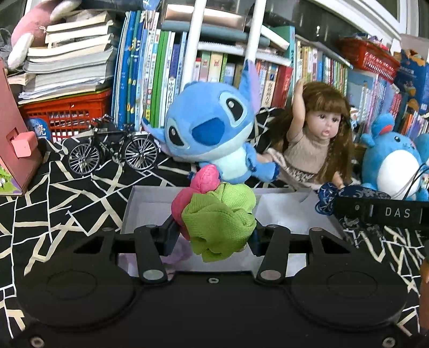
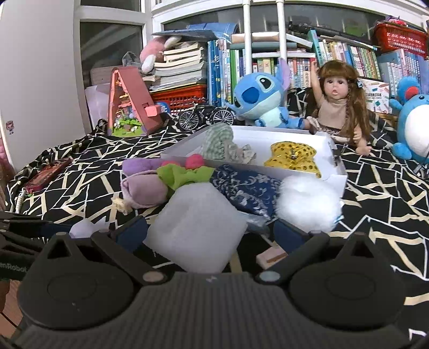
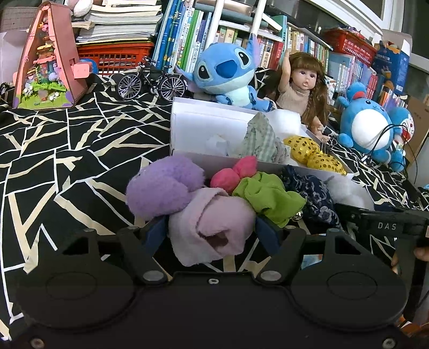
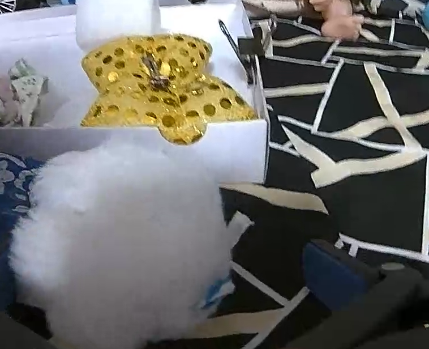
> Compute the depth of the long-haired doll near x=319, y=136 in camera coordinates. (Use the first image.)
13.1 inches
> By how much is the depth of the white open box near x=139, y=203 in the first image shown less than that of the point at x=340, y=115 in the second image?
5.5 inches
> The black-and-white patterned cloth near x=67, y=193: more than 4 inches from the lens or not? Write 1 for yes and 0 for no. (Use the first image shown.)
1
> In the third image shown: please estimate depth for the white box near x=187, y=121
14.2 inches
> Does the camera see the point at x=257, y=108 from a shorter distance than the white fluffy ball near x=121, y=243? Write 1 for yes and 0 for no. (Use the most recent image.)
0
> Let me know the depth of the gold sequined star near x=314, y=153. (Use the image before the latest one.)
11.8 inches
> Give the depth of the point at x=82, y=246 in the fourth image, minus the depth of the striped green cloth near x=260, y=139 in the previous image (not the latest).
-4.6 inches
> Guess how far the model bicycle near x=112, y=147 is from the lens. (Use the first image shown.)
13.1 inches
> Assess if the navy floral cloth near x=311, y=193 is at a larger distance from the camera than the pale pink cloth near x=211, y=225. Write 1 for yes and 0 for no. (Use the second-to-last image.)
1
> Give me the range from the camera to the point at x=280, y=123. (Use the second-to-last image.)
13.2 inches
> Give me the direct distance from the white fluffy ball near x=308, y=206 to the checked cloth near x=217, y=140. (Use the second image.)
7.2 inches
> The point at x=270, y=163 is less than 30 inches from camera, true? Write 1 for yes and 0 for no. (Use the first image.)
1
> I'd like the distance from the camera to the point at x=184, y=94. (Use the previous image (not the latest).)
19.2 inches
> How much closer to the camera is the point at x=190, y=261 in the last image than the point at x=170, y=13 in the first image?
6.6 inches
